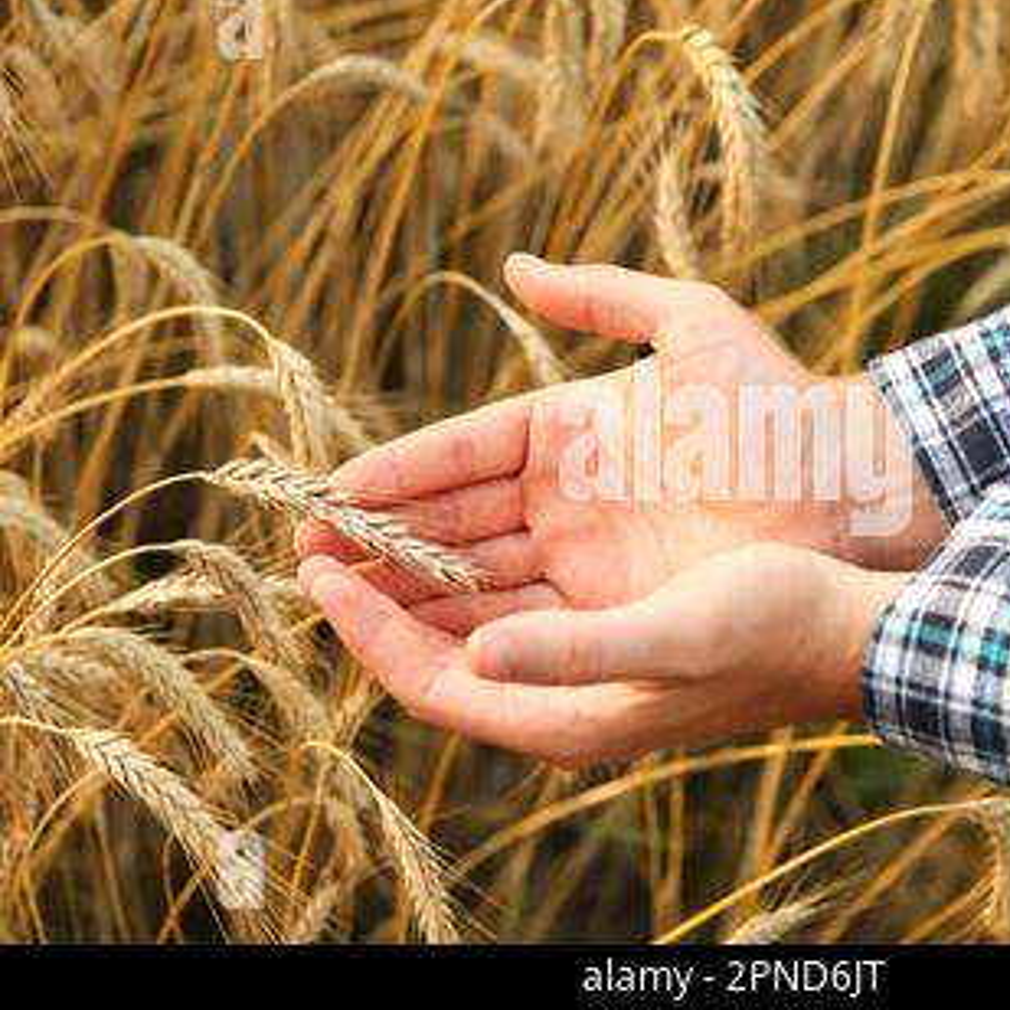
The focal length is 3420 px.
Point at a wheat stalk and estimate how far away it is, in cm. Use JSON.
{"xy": [348, 521], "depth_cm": 112.0}
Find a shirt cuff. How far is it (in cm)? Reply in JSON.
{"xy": [998, 655], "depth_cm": 107.1}
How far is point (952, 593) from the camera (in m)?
1.092
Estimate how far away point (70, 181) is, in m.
1.489
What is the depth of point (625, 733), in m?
1.102
